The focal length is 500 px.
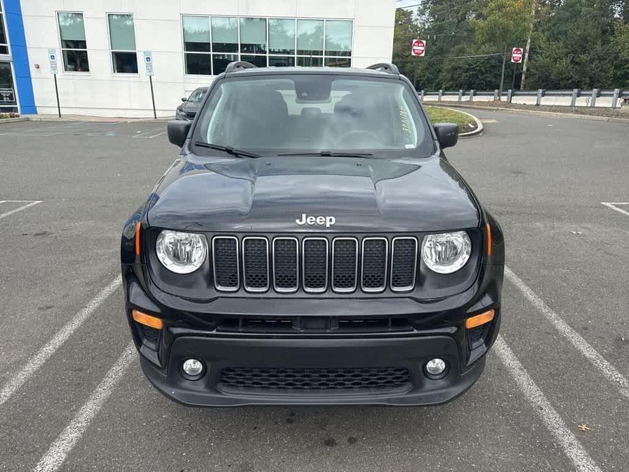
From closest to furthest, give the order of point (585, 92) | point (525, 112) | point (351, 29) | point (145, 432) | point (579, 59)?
point (145, 432) → point (351, 29) → point (525, 112) → point (585, 92) → point (579, 59)

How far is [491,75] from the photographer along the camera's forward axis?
6122 cm

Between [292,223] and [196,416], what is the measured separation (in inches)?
53.1

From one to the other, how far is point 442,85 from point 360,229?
2821 inches

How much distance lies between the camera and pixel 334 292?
229cm

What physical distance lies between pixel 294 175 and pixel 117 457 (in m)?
1.71

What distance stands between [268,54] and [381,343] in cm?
2267

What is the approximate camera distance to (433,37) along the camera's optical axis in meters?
77.3

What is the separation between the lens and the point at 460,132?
54.0 ft

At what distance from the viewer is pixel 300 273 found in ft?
7.47

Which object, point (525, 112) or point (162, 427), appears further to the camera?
point (525, 112)

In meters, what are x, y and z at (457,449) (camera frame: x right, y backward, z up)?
(0.74, -2.58, -1.11)

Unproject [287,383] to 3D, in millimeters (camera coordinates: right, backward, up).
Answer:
(-125, -2342, -694)

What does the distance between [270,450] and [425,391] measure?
873mm

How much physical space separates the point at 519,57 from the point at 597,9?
680 inches

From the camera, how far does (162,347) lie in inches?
91.3

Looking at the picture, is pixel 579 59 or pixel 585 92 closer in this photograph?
pixel 585 92

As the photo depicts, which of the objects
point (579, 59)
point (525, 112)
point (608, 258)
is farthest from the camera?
point (579, 59)

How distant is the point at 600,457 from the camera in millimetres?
2529

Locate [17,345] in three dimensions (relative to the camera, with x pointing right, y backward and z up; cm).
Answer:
(-214, -358, -79)

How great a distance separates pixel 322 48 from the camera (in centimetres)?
2277

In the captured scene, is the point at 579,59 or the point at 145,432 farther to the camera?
the point at 579,59

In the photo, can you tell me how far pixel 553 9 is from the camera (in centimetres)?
6291
